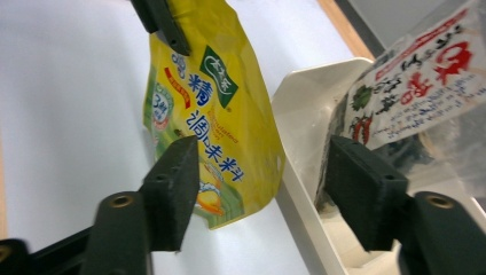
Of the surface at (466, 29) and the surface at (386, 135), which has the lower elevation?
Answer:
surface at (386, 135)
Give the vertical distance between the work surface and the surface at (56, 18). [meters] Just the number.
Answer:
0.000
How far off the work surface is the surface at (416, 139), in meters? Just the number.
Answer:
0.156
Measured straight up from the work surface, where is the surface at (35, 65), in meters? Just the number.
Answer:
0.000
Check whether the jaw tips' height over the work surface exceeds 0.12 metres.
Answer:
Yes
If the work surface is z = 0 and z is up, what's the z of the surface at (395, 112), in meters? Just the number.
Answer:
0.142
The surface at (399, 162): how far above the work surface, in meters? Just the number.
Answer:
0.142
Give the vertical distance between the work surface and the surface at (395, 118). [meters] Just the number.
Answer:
0.142
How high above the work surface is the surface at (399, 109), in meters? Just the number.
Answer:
0.146
